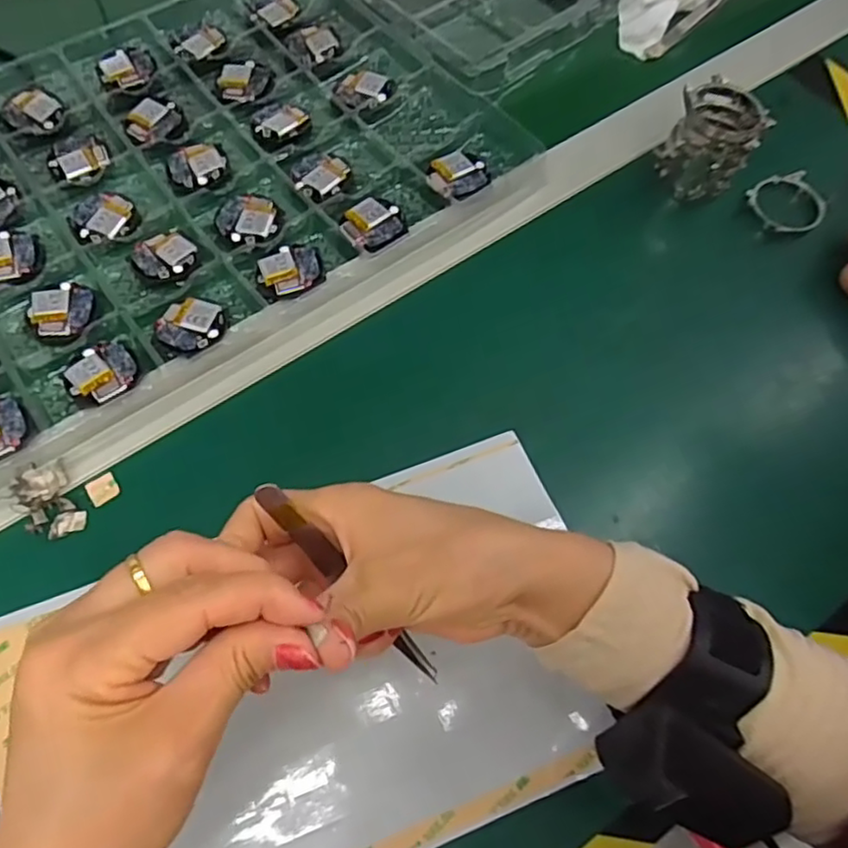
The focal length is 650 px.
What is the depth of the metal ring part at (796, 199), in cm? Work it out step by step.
Endpoints: (768, 177), (808, 233)
True size ≈ 4.5 cm
Apparent size = √((808 - 768)² + (233 - 177)²) = 69 px
Distance from the camera = focal length · true size / apparent size = 650 · 4.5 / 69 = 42.4 cm
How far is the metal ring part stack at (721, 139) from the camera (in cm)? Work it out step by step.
Endpoints: (749, 92), (674, 199)
True size ≈ 8.5 cm
Apparent size = √((749 - 674)² + (199 - 92)²) = 131 px
Distance from the camera = focal length · true size / apparent size = 650 · 8.5 / 131 = 42.2 cm
